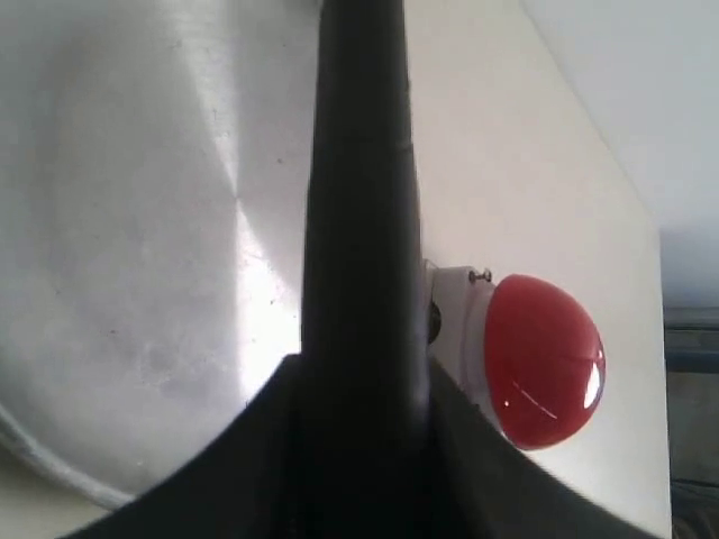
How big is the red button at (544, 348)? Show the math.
Actual size ≈ 8.3 cm
Edge pixels: (544, 282), (544, 446)
Size in the image = 446 - 282 = 164 px
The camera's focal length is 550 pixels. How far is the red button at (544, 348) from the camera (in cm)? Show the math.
Distance = focal length · actual size / size in the image = 550 · 8.3 / 164 = 27.8 cm
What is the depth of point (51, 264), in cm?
14.4
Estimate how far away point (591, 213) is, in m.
0.588
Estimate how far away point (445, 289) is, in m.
0.302
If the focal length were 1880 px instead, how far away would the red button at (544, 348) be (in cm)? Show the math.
Distance = focal length · actual size / size in the image = 1880 · 8.3 / 164 = 95.1 cm
